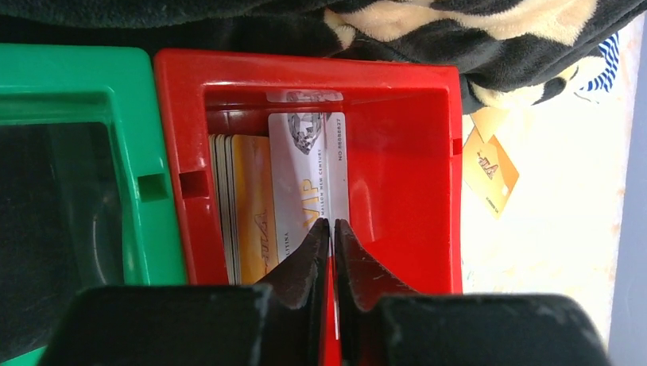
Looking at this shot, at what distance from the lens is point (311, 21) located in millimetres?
156

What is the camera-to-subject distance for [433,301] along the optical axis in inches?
1.28

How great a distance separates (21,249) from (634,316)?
2.348 feet

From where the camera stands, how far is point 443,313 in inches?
1.25

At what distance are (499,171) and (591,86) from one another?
0.506 ft

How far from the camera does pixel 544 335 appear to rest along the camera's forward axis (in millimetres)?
30

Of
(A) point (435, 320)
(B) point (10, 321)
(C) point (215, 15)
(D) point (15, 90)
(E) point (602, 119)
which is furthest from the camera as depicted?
(E) point (602, 119)

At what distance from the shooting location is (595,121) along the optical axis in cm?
40.5

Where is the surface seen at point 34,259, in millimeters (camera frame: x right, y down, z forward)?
(-112, 30, 135)

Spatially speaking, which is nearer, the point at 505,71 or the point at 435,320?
the point at 435,320

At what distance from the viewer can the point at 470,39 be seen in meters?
0.162

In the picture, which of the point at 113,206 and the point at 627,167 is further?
the point at 627,167

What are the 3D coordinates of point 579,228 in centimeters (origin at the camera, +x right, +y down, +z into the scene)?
(31.4, 5.6, 40.9)

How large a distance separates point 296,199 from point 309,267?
0.085 metres

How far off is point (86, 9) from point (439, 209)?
146mm

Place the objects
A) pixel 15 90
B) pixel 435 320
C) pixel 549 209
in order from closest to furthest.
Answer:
pixel 435 320
pixel 15 90
pixel 549 209

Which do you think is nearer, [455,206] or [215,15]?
[215,15]

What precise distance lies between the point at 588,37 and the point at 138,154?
20.1 cm

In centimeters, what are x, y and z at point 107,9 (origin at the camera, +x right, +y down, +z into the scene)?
(-5.5, -4.4, 8.7)

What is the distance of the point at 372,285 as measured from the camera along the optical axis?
8.0cm

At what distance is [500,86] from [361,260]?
16.8 centimetres

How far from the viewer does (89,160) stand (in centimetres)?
14.1

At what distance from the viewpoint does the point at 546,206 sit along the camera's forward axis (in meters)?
0.359
